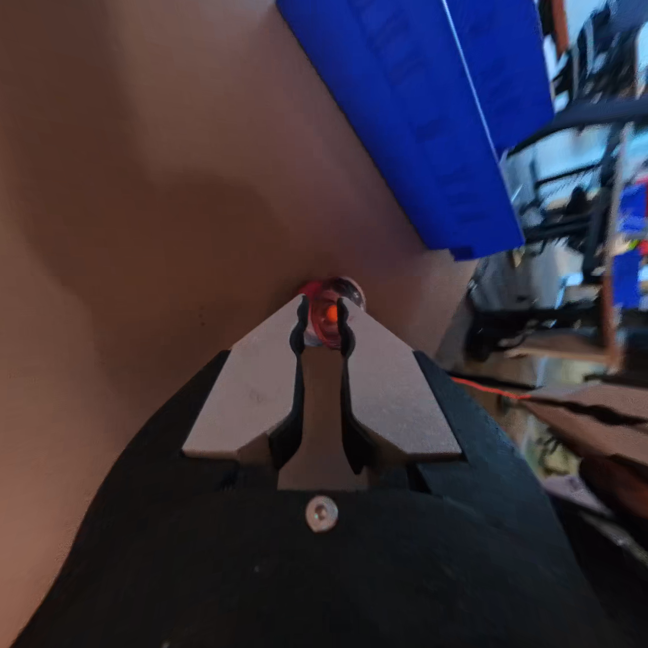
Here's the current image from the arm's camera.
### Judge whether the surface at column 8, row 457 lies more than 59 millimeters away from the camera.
yes

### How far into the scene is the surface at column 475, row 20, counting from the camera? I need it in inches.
11.4 inches, roughly.

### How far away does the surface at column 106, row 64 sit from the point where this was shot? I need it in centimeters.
Roughly 14.0 centimeters.

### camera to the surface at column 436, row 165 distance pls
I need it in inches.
About 9.5 inches.

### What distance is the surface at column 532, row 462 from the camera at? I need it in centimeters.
Roughly 319.1 centimeters from the viewpoint.

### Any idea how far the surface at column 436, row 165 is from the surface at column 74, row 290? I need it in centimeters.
Estimated: 27.7 centimeters.

